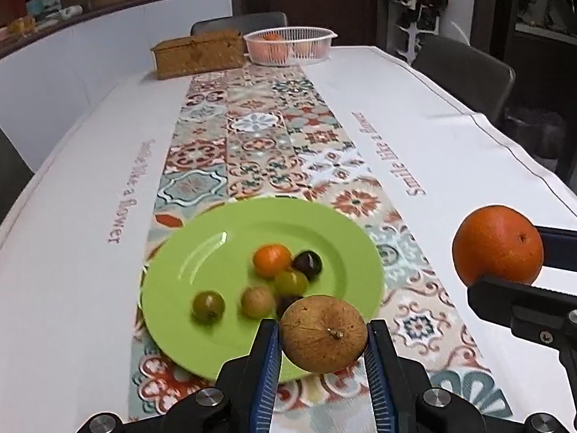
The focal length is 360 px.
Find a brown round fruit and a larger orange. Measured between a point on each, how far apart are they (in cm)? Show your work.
Brown round fruit: at (324, 336), depth ~ 10.8 cm
Larger orange: at (497, 243), depth ~ 13.1 cm
Gap in the image plane ~ 7.4 cm
Depth gap = 13.1 - 10.8 = 2.3 cm
Total distance = sqrt(gap in the image plane**2 + depth gap**2) = sqrt(7.4**2 + 2.3**2) = 7.7 cm
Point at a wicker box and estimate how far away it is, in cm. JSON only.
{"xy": [210, 52], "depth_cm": 87.3}
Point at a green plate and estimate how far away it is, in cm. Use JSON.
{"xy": [207, 253], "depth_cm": 35.4}
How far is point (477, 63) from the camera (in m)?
0.687
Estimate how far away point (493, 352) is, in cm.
27.5
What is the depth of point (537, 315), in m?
0.108
